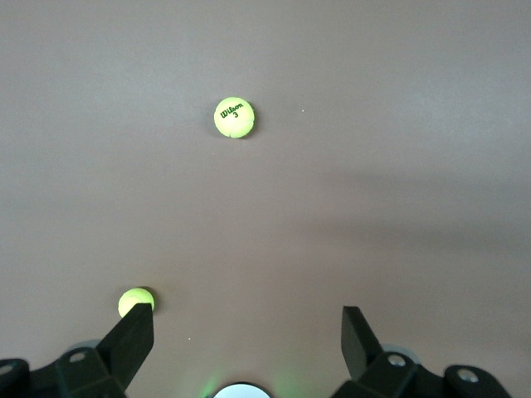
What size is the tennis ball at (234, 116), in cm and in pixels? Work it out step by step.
Physical size ~ 6.7 cm
Endpoints: (234, 97), (234, 138)
Apparent size = 138 - 97 = 41 px
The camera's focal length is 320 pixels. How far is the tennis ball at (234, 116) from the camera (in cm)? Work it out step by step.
Distance = focal length * physical size / apparent size = 320 * 6.7 / 41 = 52.3 cm
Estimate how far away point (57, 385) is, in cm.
9.7
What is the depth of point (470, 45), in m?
0.555
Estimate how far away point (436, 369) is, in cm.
69.1
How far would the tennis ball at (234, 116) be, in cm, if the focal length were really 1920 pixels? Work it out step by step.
Distance = focal length * physical size / apparent size = 1920 * 6.7 / 41 = 313.8 cm
